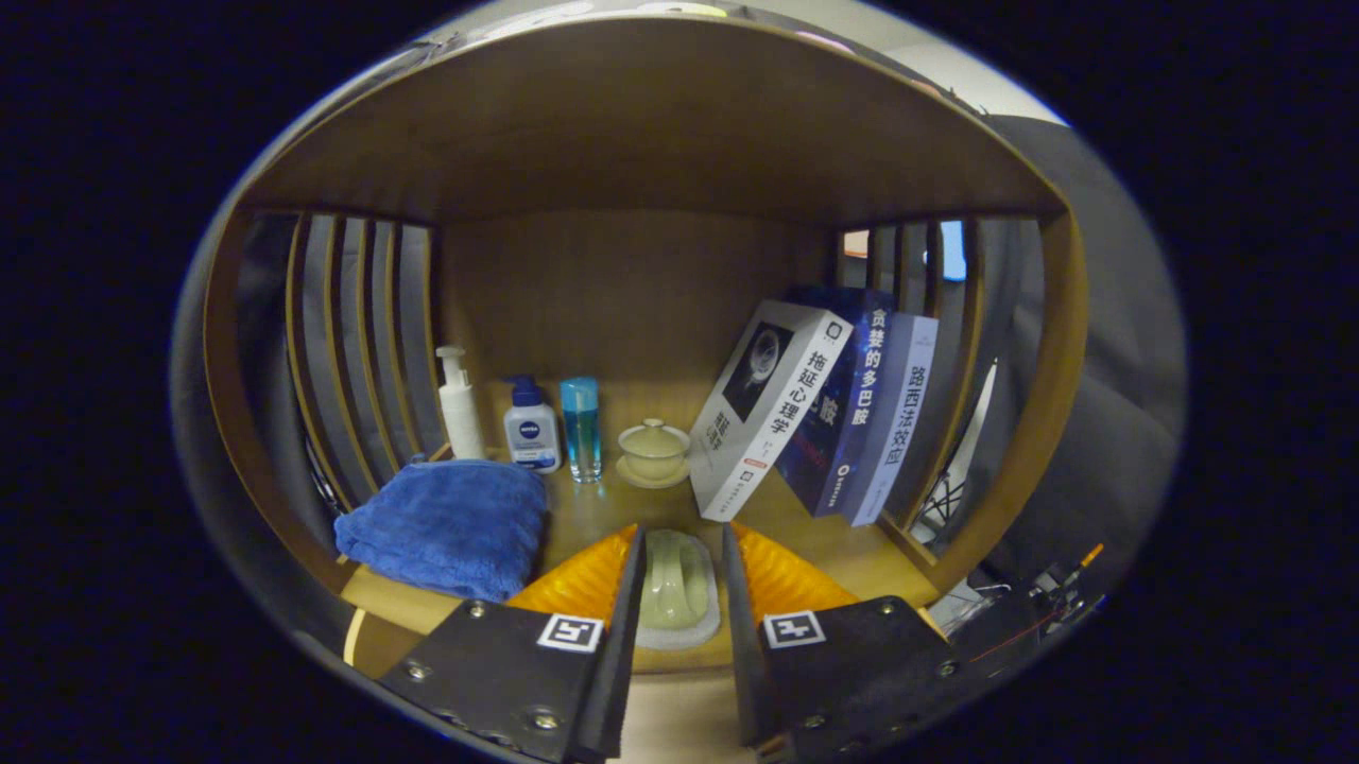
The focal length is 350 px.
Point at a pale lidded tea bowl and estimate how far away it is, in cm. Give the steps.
Position in the image: (654, 450)
Edge pixels: (620, 453), (686, 453)
Apparent size = 686 - 620 = 66 px
Physical size ≈ 7.1 cm
Distance = focal length · physical size / apparent size = 350 · 7.1 / 66 = 37.7 cm
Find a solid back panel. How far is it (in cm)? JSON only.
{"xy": [626, 297], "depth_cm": 40.4}
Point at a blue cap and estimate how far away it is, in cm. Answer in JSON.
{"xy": [526, 391], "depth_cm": 36.1}
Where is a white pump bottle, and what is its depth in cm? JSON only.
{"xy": [459, 405], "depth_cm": 34.5}
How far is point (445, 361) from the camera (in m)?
0.325
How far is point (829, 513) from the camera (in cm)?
33.7
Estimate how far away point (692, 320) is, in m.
0.427
